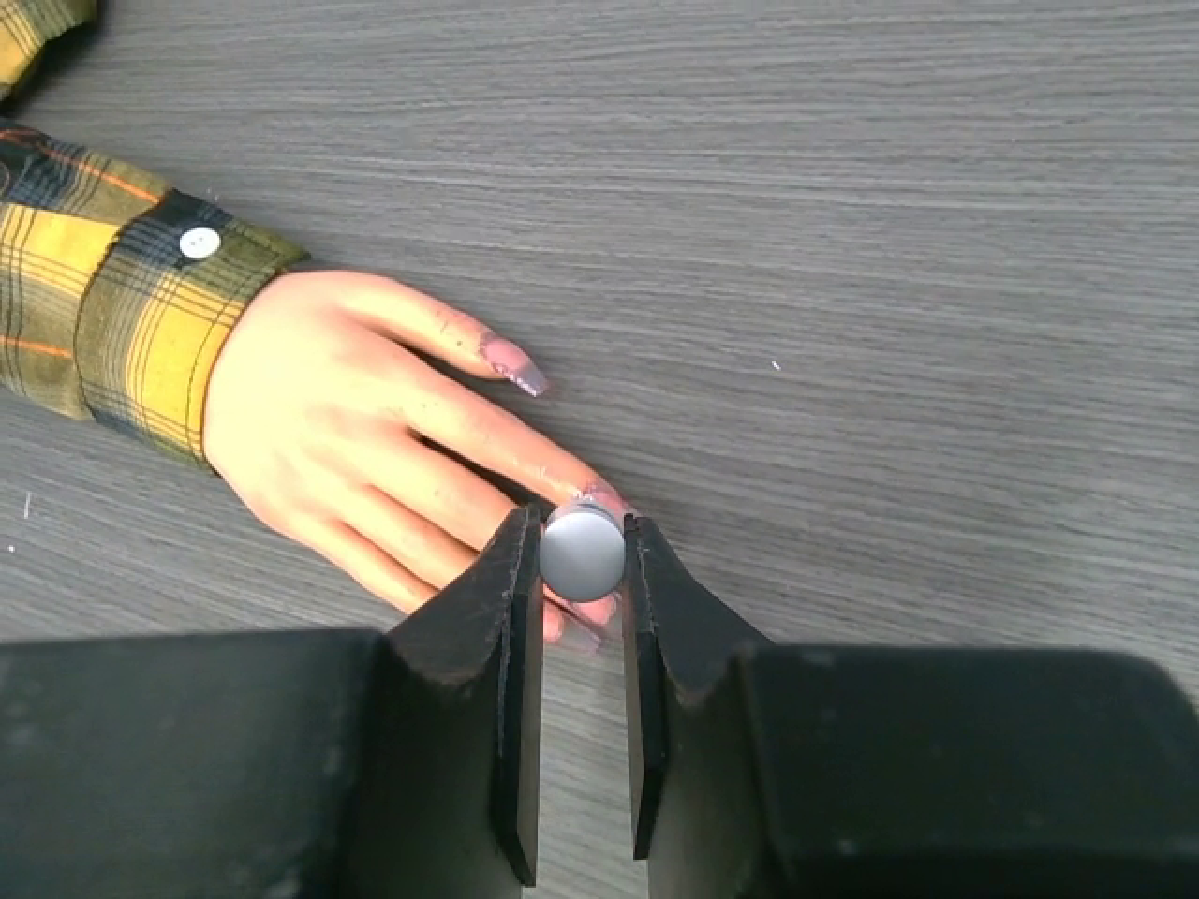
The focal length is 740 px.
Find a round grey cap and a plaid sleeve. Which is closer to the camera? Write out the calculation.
Round grey cap: at (583, 555), depth: about 12.8 cm
Plaid sleeve: at (132, 281), depth: about 23.3 cm
Compare the depths: 12.8 < 23.3
Answer: round grey cap
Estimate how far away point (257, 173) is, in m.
0.291
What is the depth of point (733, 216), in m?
0.221
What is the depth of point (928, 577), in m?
0.181
